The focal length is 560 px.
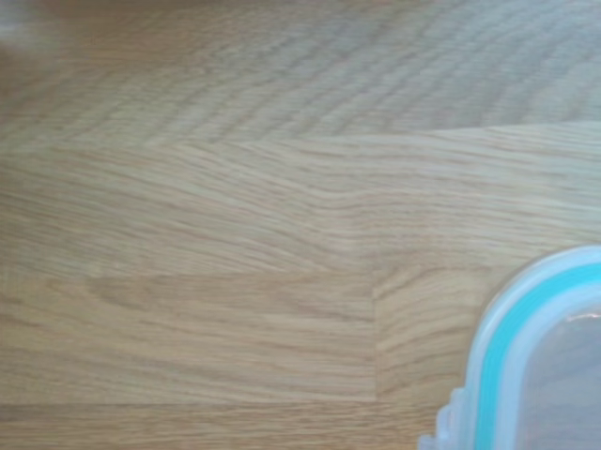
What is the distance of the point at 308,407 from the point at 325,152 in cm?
9.9

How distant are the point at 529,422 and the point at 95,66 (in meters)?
0.21

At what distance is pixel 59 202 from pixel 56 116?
3.4 centimetres

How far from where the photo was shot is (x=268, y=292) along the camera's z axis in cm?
21.8

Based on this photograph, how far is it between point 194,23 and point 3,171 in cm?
9.7

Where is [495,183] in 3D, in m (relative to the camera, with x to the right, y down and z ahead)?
(0.069, -0.017, 0.208)

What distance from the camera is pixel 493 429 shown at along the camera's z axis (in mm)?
209

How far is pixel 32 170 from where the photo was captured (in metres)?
0.23

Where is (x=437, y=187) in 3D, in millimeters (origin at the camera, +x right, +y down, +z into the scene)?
(48, -15, 210)

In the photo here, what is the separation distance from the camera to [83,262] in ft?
0.74

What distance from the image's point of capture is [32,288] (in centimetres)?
22.8

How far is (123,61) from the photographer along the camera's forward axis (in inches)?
8.73

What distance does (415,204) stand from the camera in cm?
21.1

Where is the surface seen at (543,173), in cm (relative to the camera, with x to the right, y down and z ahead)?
(8.5, -2.0, 20.6)

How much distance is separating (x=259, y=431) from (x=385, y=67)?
0.15m

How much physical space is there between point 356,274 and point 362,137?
5.2 centimetres

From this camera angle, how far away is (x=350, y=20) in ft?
0.69

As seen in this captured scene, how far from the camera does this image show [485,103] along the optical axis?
20.8 cm
